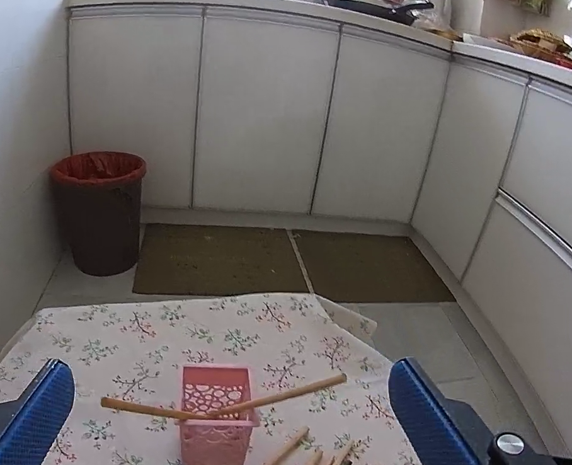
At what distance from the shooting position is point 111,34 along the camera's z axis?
93.6cm

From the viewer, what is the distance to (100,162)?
1054 millimetres

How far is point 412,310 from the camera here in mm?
1113

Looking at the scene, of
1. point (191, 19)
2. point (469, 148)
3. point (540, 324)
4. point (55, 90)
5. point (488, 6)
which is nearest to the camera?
point (540, 324)

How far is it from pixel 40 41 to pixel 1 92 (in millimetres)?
236

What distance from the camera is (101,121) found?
106.1 centimetres

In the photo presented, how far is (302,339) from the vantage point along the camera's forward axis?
562mm

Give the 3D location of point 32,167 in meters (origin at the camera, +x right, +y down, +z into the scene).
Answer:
(-0.616, -0.170, 0.801)

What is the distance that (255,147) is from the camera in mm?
1202

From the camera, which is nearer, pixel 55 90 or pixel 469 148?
pixel 55 90

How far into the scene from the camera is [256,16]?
0.995m

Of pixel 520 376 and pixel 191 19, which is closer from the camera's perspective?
pixel 520 376

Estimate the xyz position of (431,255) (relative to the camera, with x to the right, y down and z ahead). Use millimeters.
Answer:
(536, 77, 1352)

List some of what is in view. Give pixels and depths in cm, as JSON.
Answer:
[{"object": "brown bin", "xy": [100, 213], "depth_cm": 91.5}, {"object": "pink perforated holder", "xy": [213, 424], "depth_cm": 31.1}]

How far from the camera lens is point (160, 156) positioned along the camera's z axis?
1.160 m

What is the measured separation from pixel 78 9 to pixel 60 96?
0.890ft

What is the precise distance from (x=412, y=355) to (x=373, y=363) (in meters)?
0.470

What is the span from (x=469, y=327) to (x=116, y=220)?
107.2 cm
